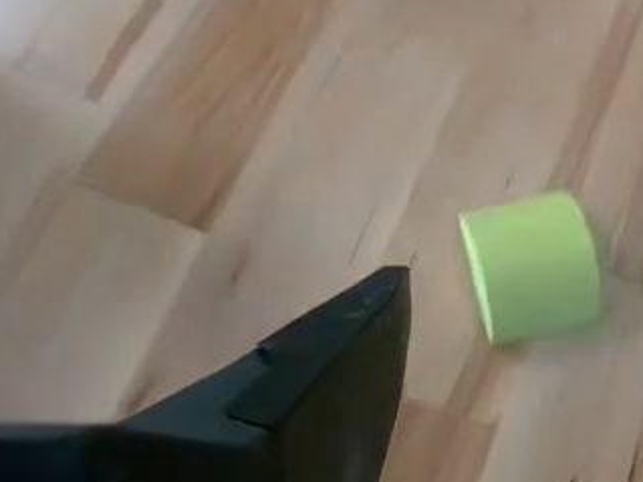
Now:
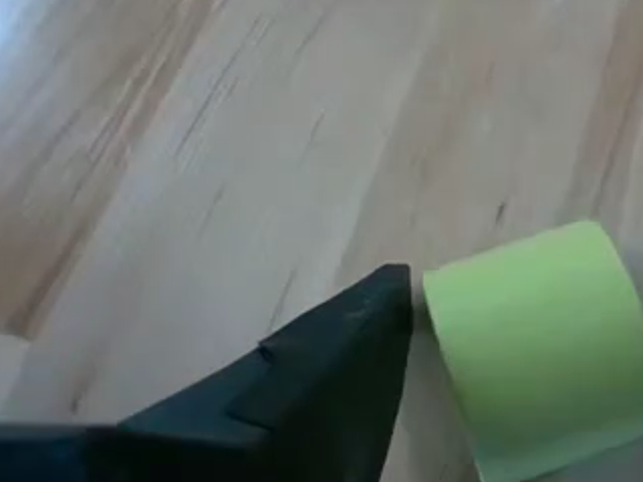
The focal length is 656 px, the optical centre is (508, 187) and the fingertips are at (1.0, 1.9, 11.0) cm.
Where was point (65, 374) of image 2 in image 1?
[226, 259]
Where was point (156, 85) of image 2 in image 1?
[284, 75]
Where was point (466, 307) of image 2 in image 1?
[490, 236]
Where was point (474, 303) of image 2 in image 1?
[495, 234]
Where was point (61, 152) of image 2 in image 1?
[221, 113]
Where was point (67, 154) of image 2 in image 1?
[225, 115]
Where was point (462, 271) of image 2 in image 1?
[485, 216]
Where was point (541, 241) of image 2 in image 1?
[534, 202]
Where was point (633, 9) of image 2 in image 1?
[606, 52]
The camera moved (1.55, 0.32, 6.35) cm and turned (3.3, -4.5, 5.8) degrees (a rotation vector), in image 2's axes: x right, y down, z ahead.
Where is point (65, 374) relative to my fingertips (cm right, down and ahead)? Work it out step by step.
Match in image 1: (226, 259)
Lens distortion: small
With the camera's turn undone = (226, 259) rotated by (-3.3, 4.5, -5.8) degrees = (293, 320)
Disparity in x = 293 − 65 = 228 px
Pixels from centre = 293 − 508 = -215 px
Depth = (focal length × move right − pixels from centre × move ahead) / disparity = (656 × 1.55 − (-215) × 6.35) / 228 = (1016.8 − (-1365.25)) / 228 = 2382.05 / 228 = 10.4 cm
Right of the camera = (x − centre x) × depth / focal length = (65 − 508) × 10.4 / 656 = -7.0 cm
Down from the camera = (y − centre y) × depth / focal length = (374 − 187) × 10.4 / 656 = 3.0 cm
From the fingertips = (right, down, depth) − fingertips = (-7.0, 3.0, 10.4) − (1.0, 1.9, 11.0) = (-8.0, 1.1, -0.6) cm
Between the fingers? no
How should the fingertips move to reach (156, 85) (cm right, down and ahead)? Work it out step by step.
Match in image 1: (284, 75)
Lens distortion: small
With the camera's turn undone = (284, 75) rotated by (-3.3, 4.5, -5.8) degrees = (334, 136)
Disparity in x = 334 − 156 = 178 px
Pixels from centre = 334 − 508 = -174 px
Depth = (focal length × move right − pixels from centre × move ahead) / disparity = (656 × 1.55 − (-174) × 6.35) / 178 = (1016.8 − (-1104.9)) / 178 = 2121.7 / 178 = 11.9 cm
Right of the camera = (x − centre x) × depth / focal length = (156 − 508) × 11.9 / 656 = -6.4 cm
Down from the camera = (y − centre y) × depth / focal length = (85 − 187) × 11.9 / 656 = -1.9 cm
From the fingertips = (right, down, depth) − fingertips = (-6.4, -1.9, 11.9) − (1.0, 1.9, 11.0) = (-7.4, -3.8, 0.9) cm
Between the fingers? no
